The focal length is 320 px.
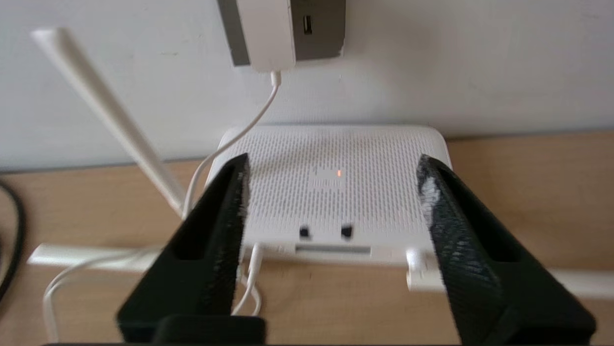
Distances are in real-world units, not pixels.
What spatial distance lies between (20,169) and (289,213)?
0.997 ft

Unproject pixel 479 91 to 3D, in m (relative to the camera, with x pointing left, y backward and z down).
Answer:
(-0.164, -0.305, -0.078)

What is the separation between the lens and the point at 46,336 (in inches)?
10.20

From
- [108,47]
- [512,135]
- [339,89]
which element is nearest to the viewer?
[108,47]

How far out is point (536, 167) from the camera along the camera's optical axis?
316 millimetres

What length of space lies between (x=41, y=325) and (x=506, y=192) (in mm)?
426

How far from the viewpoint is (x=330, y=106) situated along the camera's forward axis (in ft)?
1.04

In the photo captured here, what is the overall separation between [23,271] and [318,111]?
30.6 cm

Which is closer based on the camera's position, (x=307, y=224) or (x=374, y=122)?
(x=307, y=224)

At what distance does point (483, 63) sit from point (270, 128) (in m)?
0.20

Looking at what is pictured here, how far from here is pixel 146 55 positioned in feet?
0.81

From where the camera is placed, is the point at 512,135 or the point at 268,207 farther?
the point at 512,135

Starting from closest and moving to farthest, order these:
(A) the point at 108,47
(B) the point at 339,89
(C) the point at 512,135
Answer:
(A) the point at 108,47, (B) the point at 339,89, (C) the point at 512,135

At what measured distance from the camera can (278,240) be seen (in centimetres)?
25.7

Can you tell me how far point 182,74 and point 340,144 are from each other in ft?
0.50

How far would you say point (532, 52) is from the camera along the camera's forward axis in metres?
0.28

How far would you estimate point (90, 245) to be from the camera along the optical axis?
0.922 feet

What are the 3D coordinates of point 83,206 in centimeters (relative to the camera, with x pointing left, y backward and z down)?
(21.6, -30.6, 3.2)

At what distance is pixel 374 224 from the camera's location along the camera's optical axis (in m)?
0.26

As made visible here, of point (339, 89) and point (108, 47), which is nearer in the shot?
point (108, 47)

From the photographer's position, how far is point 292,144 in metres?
0.32

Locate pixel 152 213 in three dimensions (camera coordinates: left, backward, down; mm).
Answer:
(143, -294, 37)

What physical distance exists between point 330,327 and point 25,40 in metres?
0.31
